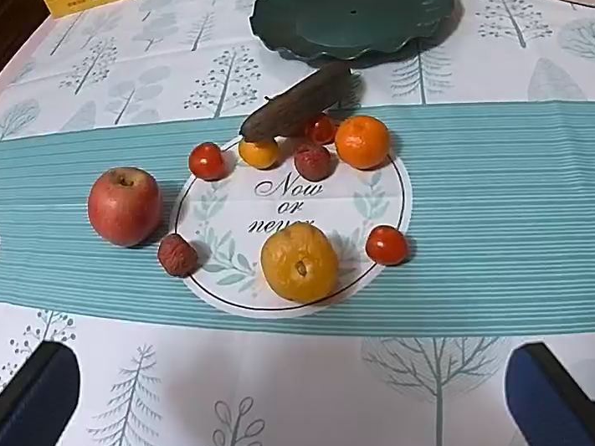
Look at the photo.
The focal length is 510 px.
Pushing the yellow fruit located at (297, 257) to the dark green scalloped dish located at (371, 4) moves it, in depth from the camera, farther
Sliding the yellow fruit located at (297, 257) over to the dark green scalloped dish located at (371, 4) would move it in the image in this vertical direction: up.
